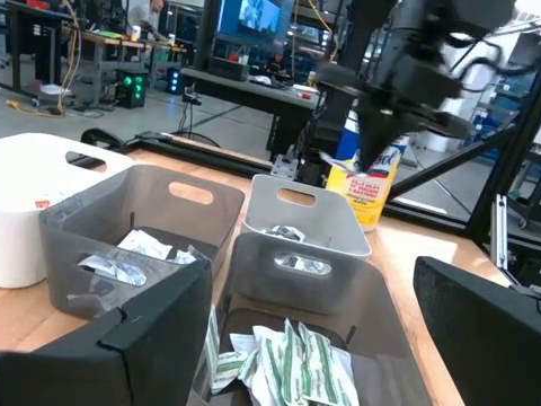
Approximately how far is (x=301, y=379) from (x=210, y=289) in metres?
0.222

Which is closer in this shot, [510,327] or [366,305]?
[510,327]

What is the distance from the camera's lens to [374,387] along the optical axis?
0.311 m

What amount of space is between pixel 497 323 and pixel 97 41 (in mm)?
4185

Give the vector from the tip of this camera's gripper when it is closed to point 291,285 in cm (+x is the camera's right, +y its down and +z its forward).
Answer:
(1.0, 6.6, 26.9)

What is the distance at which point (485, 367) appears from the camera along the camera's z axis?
0.244ft

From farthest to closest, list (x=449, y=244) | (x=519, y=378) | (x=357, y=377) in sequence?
1. (x=449, y=244)
2. (x=357, y=377)
3. (x=519, y=378)

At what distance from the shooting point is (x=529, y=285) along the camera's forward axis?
30.69 inches

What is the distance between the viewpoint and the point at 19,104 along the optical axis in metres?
3.423

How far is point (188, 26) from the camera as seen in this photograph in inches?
169.01

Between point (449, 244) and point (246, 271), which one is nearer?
point (246, 271)

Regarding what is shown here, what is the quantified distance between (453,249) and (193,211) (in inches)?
19.56

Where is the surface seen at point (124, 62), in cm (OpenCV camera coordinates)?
(-158.3, -152.2, 397.8)

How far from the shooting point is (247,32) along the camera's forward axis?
4.311 feet

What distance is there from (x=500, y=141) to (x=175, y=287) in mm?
799

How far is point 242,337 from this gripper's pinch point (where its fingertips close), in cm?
24.8

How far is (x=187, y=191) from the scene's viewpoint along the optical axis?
1.621 ft

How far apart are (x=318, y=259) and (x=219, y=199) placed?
179 mm

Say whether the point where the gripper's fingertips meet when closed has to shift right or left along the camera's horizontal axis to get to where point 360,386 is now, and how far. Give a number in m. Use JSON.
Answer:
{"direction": "right", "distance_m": 0.066}

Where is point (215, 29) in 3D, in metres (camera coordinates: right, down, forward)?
(-0.190, -0.602, 1.273)

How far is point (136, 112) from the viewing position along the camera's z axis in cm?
415.6

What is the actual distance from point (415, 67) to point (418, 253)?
1.259 ft

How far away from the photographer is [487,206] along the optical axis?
737 mm

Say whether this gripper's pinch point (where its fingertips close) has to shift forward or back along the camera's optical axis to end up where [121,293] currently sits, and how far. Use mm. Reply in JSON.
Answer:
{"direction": "forward", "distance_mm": 196}

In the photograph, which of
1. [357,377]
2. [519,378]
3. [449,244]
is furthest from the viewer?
[449,244]

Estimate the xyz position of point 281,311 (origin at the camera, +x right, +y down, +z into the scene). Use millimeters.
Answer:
(11, 114, 382)

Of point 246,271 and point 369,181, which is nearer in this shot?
point 246,271
